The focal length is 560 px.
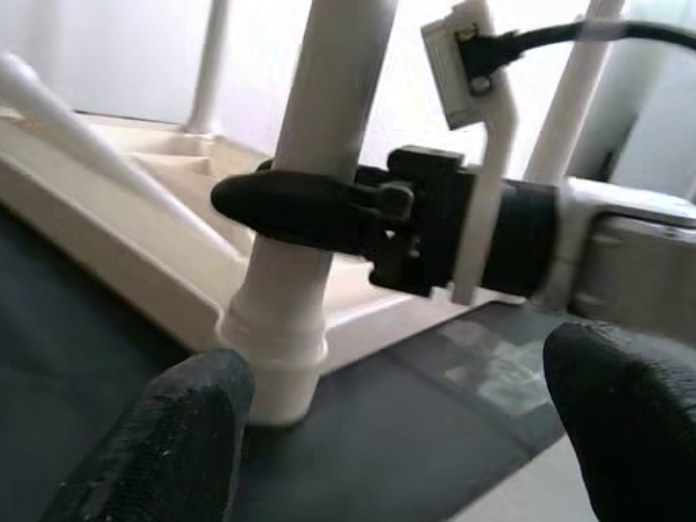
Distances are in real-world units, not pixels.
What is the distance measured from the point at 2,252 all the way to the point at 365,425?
0.795ft

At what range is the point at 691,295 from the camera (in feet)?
0.619

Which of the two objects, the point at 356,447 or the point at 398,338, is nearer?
the point at 356,447

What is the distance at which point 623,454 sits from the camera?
7.2cm

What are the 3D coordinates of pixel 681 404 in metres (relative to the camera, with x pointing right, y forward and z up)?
(0.041, 0.066, -0.017)

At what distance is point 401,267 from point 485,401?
15.4 centimetres

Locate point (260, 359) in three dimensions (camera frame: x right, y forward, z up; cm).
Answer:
(-3.7, 23.9, -4.2)

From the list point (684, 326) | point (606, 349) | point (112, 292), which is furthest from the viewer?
point (112, 292)

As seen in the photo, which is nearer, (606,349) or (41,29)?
(606,349)

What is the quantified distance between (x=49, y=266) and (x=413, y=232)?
0.240 meters

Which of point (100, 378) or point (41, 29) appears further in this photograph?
point (41, 29)

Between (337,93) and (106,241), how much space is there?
18.6 cm

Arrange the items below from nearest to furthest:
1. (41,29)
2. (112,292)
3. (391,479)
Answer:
1. (391,479)
2. (112,292)
3. (41,29)

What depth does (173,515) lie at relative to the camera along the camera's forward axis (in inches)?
2.51

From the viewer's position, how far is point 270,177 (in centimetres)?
21.5

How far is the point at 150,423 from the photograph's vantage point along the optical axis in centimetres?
6.9

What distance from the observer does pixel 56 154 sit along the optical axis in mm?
433

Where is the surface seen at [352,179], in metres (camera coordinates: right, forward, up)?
(0.002, 0.226, 0.033)

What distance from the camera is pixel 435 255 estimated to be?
215 millimetres

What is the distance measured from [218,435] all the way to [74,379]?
20.0 centimetres

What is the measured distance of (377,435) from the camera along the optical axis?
27.3 centimetres

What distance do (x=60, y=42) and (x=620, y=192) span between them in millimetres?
806

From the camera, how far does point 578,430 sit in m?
0.084
